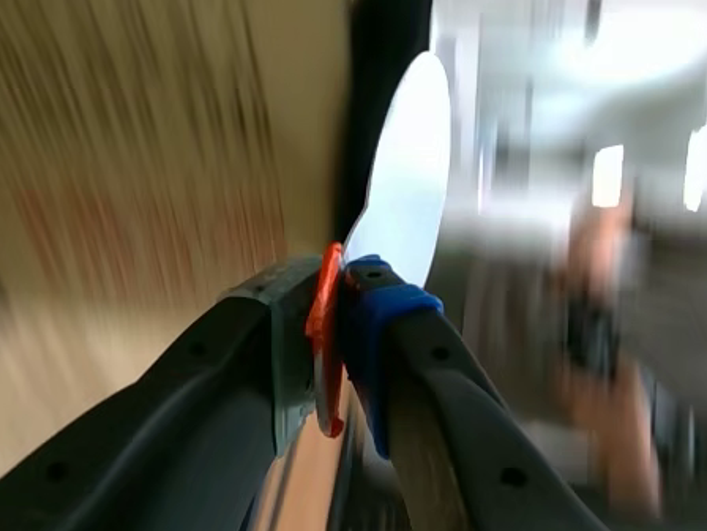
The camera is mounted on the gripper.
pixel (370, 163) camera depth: 13.8 centimetres
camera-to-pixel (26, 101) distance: 14.3 centimetres
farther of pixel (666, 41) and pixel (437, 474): pixel (666, 41)
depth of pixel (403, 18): 13.3 centimetres
